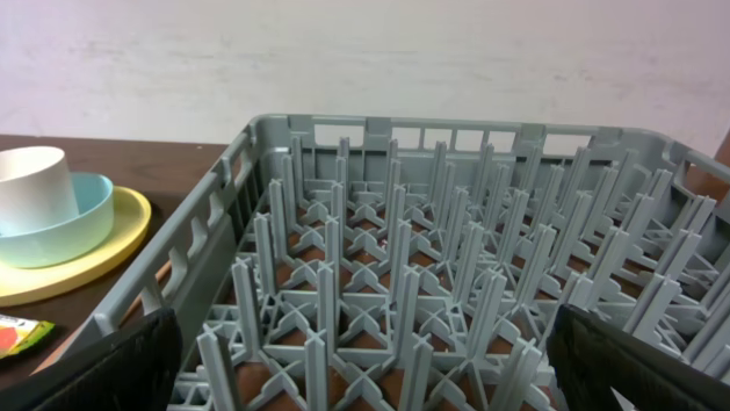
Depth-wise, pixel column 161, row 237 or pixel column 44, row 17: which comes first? pixel column 161, row 237
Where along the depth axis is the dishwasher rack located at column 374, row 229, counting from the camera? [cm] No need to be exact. about 39 cm
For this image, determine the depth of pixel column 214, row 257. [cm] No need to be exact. about 31 cm
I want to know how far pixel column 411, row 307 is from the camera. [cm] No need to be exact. about 25 cm
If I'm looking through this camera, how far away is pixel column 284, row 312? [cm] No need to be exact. about 30 cm
